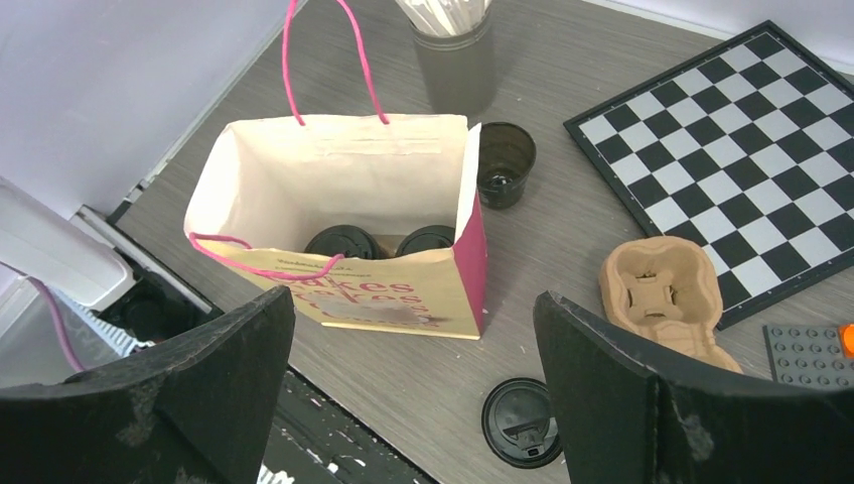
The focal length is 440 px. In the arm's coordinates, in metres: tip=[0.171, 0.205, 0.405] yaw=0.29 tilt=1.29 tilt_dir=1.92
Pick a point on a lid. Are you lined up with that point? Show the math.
Lid: pixel (517, 420)
Where the gripper would land if lowered straight down: (485, 395)
Gap right in the picture: about 0.033 m
Gap up in the picture: about -0.028 m
Picture right, in the arm's axes = (cos(yaw), sin(yaw)) = (cos(0.29), sin(0.29)) = (0.958, 0.286)
Picture up, in the arm's axes = (-sin(yaw), cos(yaw)) = (-0.286, 0.958)
Move = gap right * picture right + gap up * picture up = 0.033 * (0.958, 0.286) + (-0.028) * (-0.286, 0.958) = (0.040, -0.017) m
Goal = tip + move = (0.171, 0.205) + (0.040, -0.017) = (0.211, 0.188) m
Distance to move = sqrt(0.040^2 + (-0.017)^2) = 0.043 m
Lined up (within 0.02 m)? 0.043 >= 0.02, so no
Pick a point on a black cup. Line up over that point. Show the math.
Black cup: pixel (508, 148)
Where the gripper would land if lowered straight down: (485, 395)
Gap right in the picture: about 0.051 m
Gap up in the picture: about 0.290 m
Picture right, in the arm's axes = (cos(yaw), sin(yaw)) = (cos(0.29), sin(0.29)) = (0.958, 0.286)
Picture up, in the arm's axes = (-sin(yaw), cos(yaw)) = (-0.286, 0.958)
Move = gap right * picture right + gap up * picture up = 0.051 * (0.958, 0.286) + 0.290 * (-0.286, 0.958) = (-0.034, 0.292) m
Goal = tip + move = (0.171, 0.205) + (-0.034, 0.292) = (0.137, 0.497) m
Distance to move = sqrt((-0.034)^2 + 0.292^2) = 0.294 m
Lined up before moving (within 0.02 m)? 0.294 >= 0.02, so no
